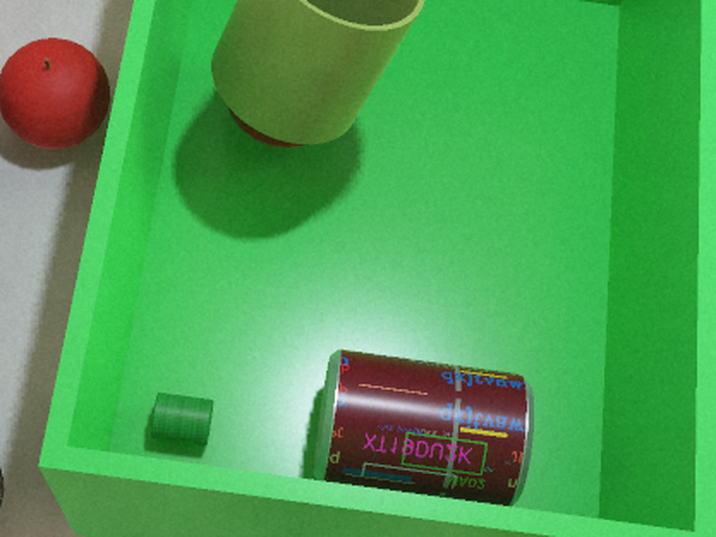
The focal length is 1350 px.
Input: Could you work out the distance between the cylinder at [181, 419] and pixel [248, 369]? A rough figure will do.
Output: Approx. 6 cm.
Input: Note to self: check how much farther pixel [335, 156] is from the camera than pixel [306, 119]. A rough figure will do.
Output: Approx. 13 cm.
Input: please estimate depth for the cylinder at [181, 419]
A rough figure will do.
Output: Approx. 74 cm.
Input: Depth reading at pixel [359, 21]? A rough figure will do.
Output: Approx. 75 cm.
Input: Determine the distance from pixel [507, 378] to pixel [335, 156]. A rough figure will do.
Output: Approx. 19 cm.
